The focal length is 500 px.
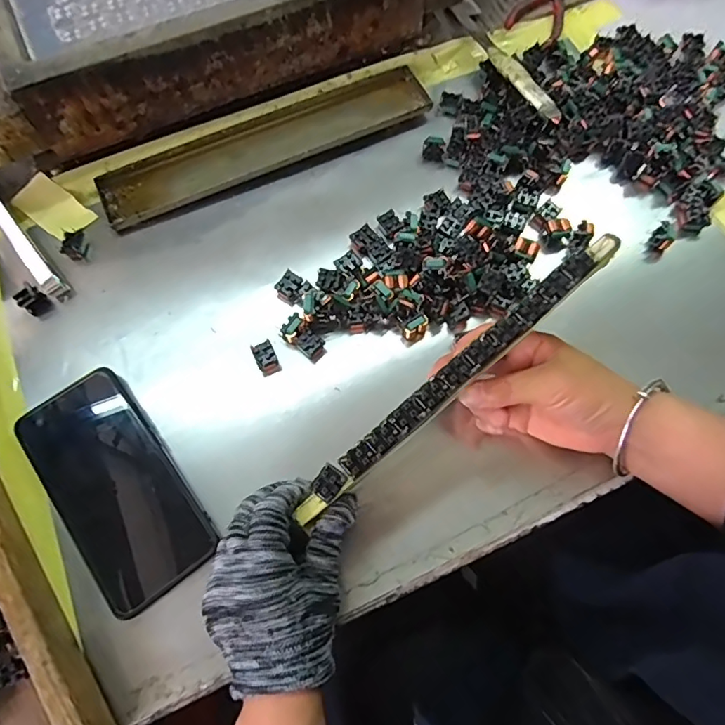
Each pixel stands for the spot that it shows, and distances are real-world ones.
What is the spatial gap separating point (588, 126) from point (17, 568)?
21.28 inches

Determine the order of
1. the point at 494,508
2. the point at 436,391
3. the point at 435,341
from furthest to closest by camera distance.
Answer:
the point at 435,341 > the point at 494,508 > the point at 436,391

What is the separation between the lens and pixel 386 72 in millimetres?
473

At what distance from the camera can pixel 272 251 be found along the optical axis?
16.49 inches

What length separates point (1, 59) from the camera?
362 millimetres

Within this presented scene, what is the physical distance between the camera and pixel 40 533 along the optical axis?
34.4 centimetres

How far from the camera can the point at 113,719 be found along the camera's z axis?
302 mm

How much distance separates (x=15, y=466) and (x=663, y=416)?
434mm

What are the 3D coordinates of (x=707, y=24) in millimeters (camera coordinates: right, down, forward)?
(331, -323, 482)

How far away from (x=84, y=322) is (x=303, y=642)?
0.287 metres

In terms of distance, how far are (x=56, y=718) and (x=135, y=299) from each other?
0.277 meters

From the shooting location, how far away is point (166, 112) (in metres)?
0.418

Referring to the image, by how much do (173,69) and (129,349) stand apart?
22.0 cm

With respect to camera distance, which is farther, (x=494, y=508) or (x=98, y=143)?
(x=98, y=143)

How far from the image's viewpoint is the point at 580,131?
17.12 inches

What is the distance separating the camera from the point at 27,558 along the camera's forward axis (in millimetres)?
323

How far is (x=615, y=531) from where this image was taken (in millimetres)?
370

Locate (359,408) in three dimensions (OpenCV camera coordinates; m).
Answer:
(-0.002, 0.033, 0.356)

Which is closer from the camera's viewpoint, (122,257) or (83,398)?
(83,398)

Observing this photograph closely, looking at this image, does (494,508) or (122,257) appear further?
(122,257)

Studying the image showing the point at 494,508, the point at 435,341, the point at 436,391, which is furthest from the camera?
the point at 435,341

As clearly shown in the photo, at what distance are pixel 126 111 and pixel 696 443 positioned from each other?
475 millimetres

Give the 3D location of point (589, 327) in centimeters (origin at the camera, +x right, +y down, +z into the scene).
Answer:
(20.4, -3.1, 45.3)
